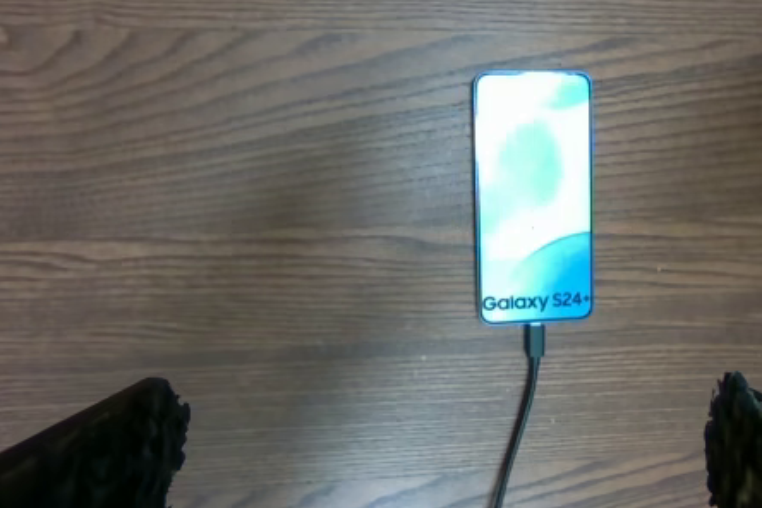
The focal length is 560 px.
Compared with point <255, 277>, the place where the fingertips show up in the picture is lower.
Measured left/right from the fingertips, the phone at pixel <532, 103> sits 49 mm to the right.
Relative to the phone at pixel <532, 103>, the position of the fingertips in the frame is lower.
